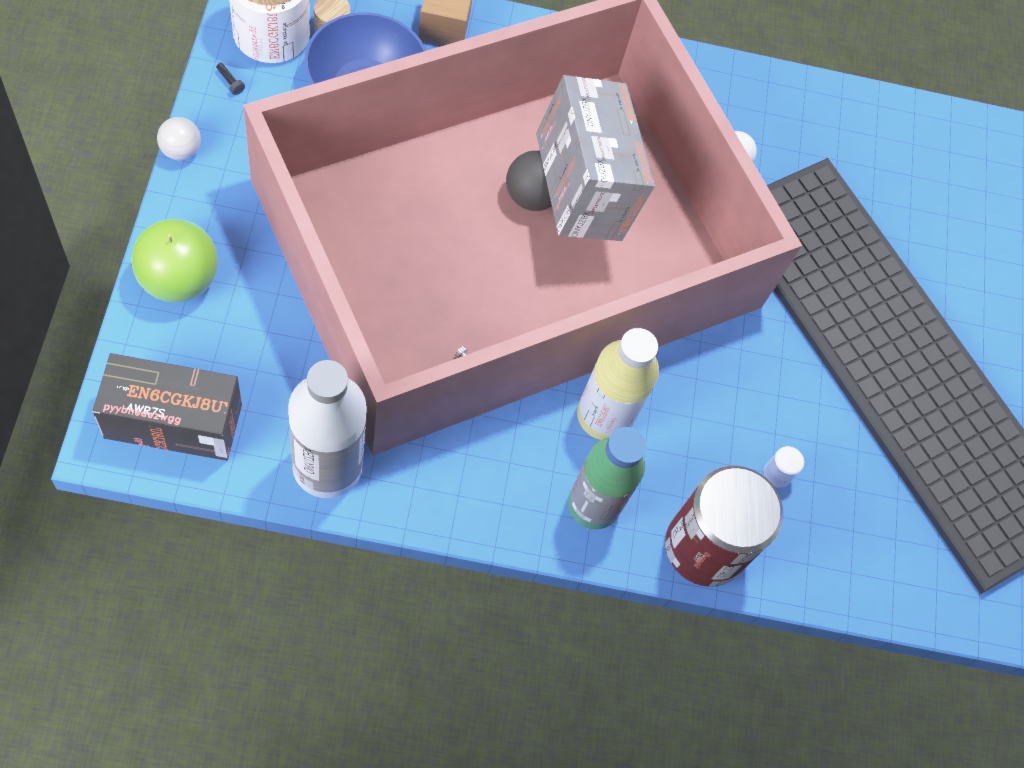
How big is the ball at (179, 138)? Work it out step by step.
Physical span ≈ 3.9 cm
Edge pixels: (157, 138), (200, 138)
Span in the image = 200 − 157 = 43 px
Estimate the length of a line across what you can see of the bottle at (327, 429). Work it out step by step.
Physical span ≈ 5.7 cm
Edge pixels: (290, 429), (364, 429)
Span in the image = 364 − 290 = 74 px
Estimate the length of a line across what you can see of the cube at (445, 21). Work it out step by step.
Physical span ≈ 4.7 cm
Edge pixels: (420, 19), (467, 23)
Span in the image = √((467 − 420)² + (23 − 19)²) = 47 px
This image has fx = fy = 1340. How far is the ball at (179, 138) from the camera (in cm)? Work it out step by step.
Distance from the camera = focal length × physical span / span in the image = 1340 × 3.9 / 43 = 121.5 cm
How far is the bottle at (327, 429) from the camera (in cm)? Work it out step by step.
Distance from the camera = focal length × physical span / span in the image = 1340 × 5.7 / 74 = 103.2 cm
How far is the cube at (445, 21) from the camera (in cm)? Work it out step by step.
Distance from the camera = focal length × physical span / span in the image = 1340 × 4.7 / 47 = 134.0 cm
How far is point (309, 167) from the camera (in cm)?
127.0
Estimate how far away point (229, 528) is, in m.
2.001
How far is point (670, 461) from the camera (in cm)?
120.5
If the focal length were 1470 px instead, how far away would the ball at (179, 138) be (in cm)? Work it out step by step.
Distance from the camera = focal length × physical span / span in the image = 1470 × 3.9 / 43 = 133.3 cm
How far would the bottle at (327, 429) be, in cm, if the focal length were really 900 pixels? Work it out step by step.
Distance from the camera = focal length × physical span / span in the image = 900 × 5.7 / 74 = 69.3 cm
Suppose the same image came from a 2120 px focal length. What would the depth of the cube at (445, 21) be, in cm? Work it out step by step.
Distance from the camera = focal length × physical span / span in the image = 2120 × 4.7 / 47 = 212.0 cm
